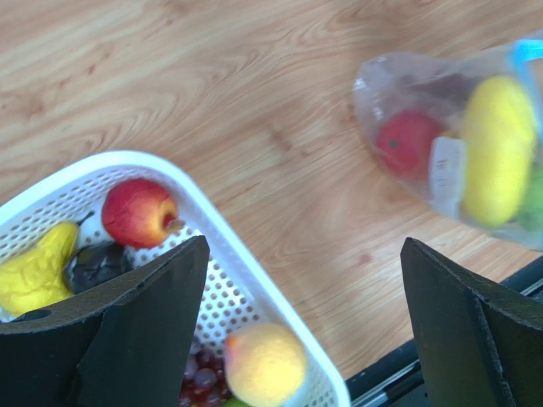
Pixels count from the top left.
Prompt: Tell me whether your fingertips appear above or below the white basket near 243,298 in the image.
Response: The fingertips appear above the white basket near 243,298 in the image.

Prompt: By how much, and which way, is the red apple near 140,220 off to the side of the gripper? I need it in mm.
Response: Roughly 148 mm to the left.

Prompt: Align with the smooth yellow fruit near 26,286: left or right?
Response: Easy: left.

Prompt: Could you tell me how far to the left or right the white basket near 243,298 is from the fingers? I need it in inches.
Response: 2.7 in to the left, approximately.

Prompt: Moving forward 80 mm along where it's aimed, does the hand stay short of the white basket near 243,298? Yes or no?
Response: Yes.

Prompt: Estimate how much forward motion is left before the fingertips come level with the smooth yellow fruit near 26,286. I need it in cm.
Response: About 6.7 cm along the axis.

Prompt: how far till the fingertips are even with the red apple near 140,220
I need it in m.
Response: I'd say 0.119 m.

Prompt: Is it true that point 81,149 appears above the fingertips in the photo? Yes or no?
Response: Yes.

